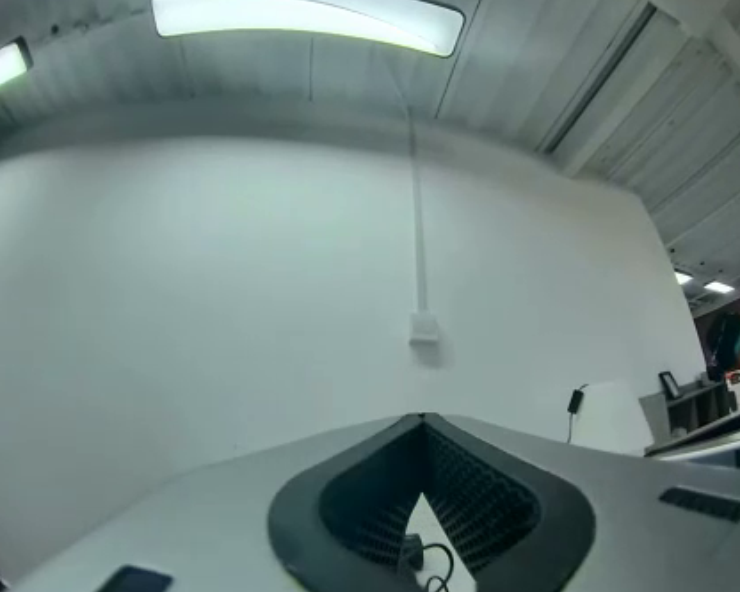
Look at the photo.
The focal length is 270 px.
### how far away is the point at <392, 498> from the point at <349, 422>
1) 27.2 inches
2) 46.2 inches
1

### how far away is the point at <255, 160> from the point at <443, 447>
1) 96.2 inches
2) 54.5 inches
2

### how far away is the point at <493, 260> from the point at <513, 436>
1) 41.2 inches
2) 20.0 inches
1

### So how far away from us is the point at <493, 260> in this picture?
1) 39.8 inches
2) 24.6 inches
1

